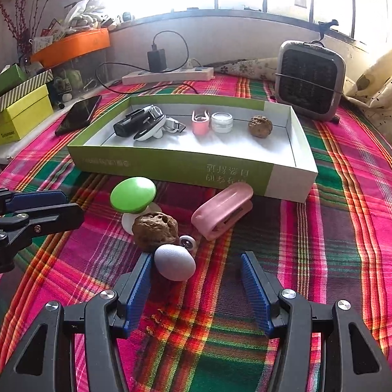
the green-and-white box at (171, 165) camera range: 0.162 m
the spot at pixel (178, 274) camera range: 0.106 m
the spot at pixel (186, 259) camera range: 0.106 m
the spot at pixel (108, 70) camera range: 0.559 m
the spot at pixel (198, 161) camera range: 0.150 m
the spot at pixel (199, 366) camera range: 0.078 m
